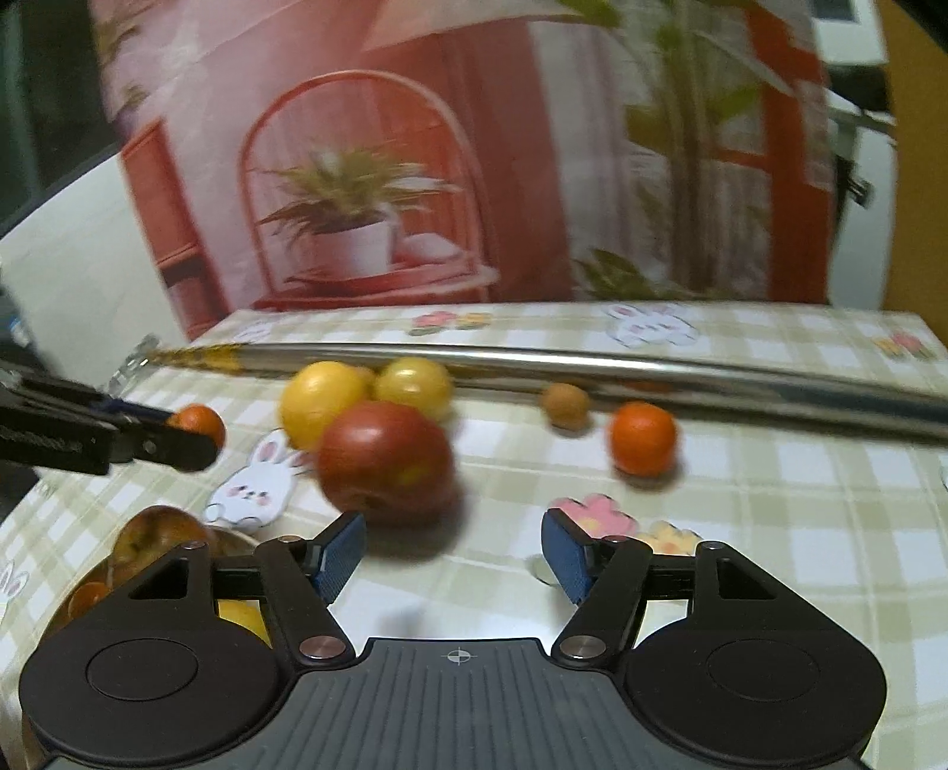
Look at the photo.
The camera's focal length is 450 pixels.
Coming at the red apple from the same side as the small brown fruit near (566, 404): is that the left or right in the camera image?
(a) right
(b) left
a
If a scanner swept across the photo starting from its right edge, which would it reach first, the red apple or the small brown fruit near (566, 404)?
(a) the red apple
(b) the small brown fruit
b
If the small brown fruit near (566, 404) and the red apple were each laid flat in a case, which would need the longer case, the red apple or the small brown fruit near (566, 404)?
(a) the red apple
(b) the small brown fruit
a
